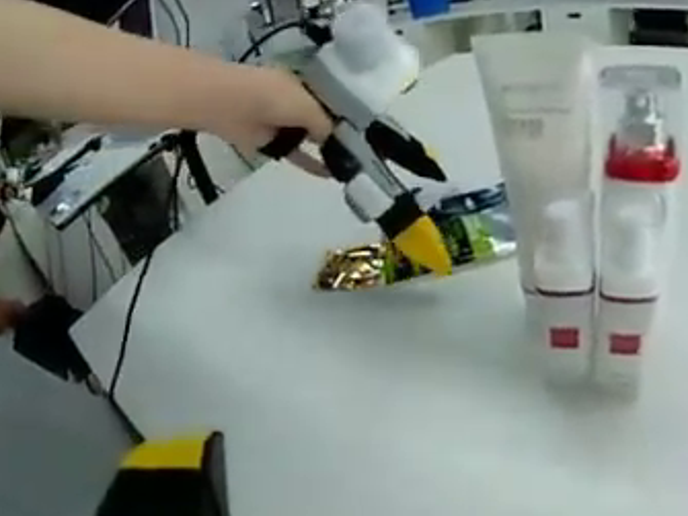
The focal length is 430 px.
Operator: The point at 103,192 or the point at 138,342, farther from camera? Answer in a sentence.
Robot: The farther one is the point at 103,192.
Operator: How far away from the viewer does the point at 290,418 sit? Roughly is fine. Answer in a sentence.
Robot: It's about 0.28 metres away.
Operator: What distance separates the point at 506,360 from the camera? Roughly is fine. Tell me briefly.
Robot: Approximately 0.25 metres.
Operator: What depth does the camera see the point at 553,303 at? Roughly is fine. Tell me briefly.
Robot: Approximately 0.18 metres.
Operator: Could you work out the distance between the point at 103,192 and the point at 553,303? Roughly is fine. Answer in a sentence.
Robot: I'd say 0.61 metres.
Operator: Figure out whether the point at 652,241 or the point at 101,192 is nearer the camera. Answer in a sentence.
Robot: The nearer one is the point at 652,241.
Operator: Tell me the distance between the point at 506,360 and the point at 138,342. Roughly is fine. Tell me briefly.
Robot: Estimated: 0.37 metres.
